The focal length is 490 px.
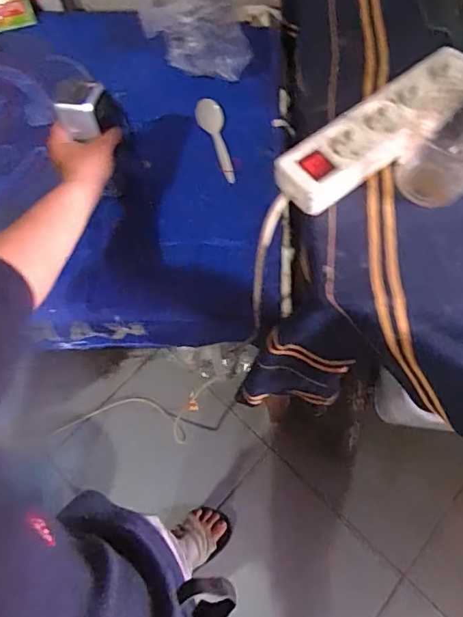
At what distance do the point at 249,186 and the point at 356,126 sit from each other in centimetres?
23.9

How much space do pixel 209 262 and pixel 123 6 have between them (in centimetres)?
52.9

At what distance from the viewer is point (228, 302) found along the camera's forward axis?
604 mm

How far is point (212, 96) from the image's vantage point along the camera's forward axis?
2.314 ft

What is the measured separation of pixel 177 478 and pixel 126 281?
0.856 meters

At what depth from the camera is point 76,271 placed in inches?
24.28

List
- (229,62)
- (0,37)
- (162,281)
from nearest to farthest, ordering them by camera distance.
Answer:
(162,281)
(229,62)
(0,37)

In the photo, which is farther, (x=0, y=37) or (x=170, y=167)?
(x=0, y=37)

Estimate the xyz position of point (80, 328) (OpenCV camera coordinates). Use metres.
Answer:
(-0.186, 0.024, 0.618)

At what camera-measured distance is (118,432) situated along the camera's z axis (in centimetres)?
131.5

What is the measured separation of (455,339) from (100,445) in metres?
1.083

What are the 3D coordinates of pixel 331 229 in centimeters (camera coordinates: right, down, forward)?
(9.4, -7.4, 44.7)

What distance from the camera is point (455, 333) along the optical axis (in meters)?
0.424

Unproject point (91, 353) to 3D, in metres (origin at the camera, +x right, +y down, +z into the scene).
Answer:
(-0.366, 0.115, 1.317)

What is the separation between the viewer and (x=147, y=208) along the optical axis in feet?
2.154

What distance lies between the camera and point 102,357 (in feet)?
4.321

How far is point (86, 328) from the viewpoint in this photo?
0.617 m

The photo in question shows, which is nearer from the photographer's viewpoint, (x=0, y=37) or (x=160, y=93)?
(x=160, y=93)

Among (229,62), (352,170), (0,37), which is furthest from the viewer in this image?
(0,37)

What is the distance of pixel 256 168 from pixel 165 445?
88.2 cm

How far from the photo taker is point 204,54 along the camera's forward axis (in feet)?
2.202

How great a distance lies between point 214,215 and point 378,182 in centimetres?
26.4

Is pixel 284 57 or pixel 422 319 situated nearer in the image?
pixel 422 319
